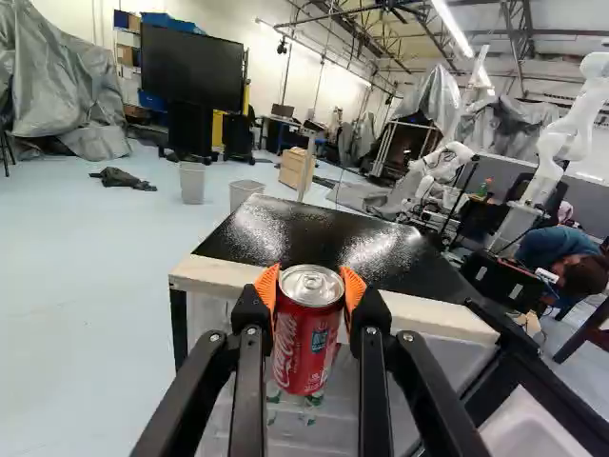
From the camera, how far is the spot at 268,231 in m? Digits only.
0.45
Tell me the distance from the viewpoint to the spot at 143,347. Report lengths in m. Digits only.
0.94
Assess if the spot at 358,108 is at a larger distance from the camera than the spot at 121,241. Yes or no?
Yes.
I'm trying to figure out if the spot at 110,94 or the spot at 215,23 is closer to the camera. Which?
spot at 110,94
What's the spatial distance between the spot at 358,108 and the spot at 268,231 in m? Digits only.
9.83
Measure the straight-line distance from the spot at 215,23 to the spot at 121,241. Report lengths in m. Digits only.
5.96
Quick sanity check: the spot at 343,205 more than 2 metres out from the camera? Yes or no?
Yes.
